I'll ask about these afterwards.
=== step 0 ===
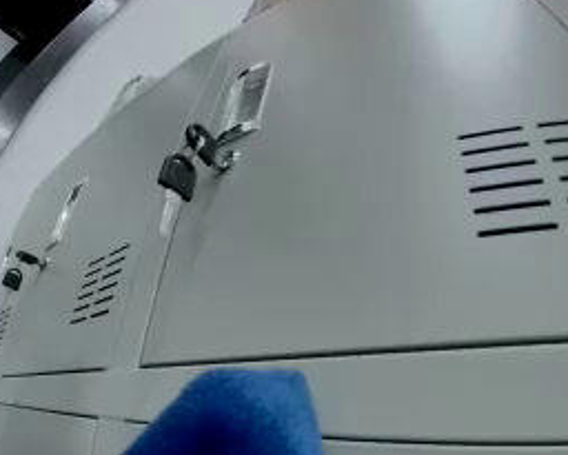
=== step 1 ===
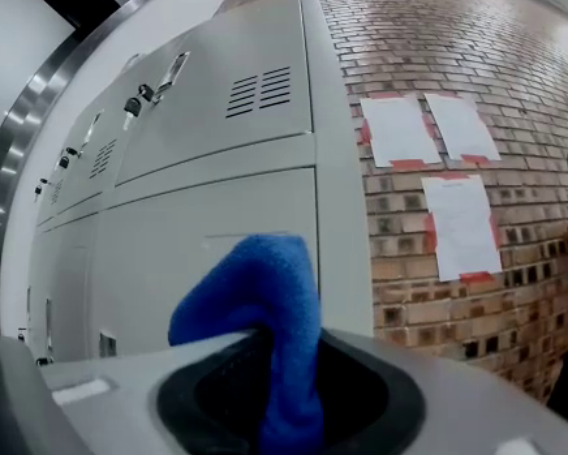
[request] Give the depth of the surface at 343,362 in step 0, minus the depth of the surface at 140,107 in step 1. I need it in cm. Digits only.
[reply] -10.1
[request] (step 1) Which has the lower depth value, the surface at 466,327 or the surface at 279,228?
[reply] surface at 279,228
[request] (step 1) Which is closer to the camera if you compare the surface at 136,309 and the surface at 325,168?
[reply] surface at 325,168
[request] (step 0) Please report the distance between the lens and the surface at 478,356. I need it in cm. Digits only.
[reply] 9.2
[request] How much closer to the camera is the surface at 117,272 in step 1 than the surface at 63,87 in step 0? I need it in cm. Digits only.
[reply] 68.4
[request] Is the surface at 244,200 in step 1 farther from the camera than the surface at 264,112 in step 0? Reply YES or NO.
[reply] NO
